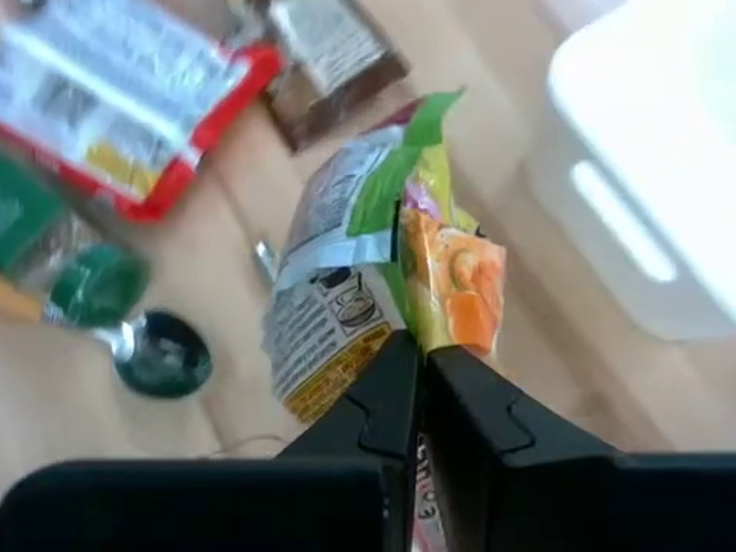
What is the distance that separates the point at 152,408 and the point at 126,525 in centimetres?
23.5

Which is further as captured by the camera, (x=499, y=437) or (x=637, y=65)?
(x=637, y=65)

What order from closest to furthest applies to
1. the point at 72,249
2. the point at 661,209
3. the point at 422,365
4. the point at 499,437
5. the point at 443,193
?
the point at 499,437 → the point at 422,365 → the point at 443,193 → the point at 661,209 → the point at 72,249

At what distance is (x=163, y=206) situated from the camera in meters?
0.254

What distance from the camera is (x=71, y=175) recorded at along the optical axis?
247mm

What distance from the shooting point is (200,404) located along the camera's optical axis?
0.809 feet

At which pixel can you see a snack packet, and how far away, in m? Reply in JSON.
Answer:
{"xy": [374, 261], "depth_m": 0.106}

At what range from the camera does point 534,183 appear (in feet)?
0.824

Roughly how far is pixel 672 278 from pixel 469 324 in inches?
4.92

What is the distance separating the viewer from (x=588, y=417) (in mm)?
233

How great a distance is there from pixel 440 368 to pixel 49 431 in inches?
9.57

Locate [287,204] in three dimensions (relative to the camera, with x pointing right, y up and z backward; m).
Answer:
(-0.043, 0.038, -0.269)

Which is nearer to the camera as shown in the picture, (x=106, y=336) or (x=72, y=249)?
(x=72, y=249)

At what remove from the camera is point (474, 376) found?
80mm

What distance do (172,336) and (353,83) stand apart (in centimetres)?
16.2

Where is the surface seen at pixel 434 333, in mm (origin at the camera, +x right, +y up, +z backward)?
(13, -11, -98)

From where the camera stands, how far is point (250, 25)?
275 mm

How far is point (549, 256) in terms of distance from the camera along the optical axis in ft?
0.830
